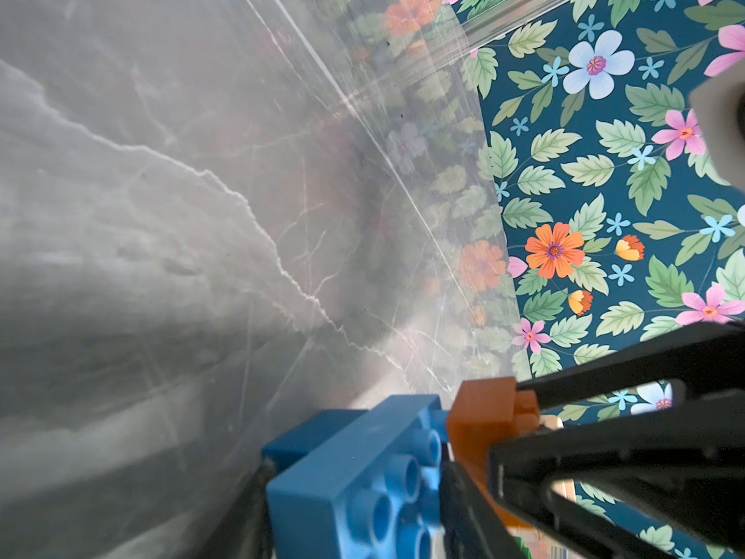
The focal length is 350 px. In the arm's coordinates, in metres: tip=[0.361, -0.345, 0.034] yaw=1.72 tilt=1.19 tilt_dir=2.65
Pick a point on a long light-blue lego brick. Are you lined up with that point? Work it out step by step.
Long light-blue lego brick: at (356, 487)
Going straight down, the gripper lands at: (364, 480)
Offset right in the image ≈ -0.025 m
Offset up in the image ≈ 0.002 m
Image right, in the arm's axes = (cos(yaw), sin(yaw)) = (cos(1.72), sin(1.72)) = (-0.149, 0.989)
Image up, in the arm's axes = (-sin(yaw), cos(yaw)) = (-0.989, -0.149)
Move = offset right × image right + offset up × image up = -0.025 × (-0.149, 0.989) + 0.002 × (-0.989, -0.149) = (0.002, -0.025) m
Target = tip + move = (0.361, -0.345) + (0.002, -0.025) = (0.363, -0.370) m
Distance to move = √(0.002² + (-0.025)²) = 0.025 m
Lined up (within 0.02 m)? 0.025 ≥ 0.02, so no
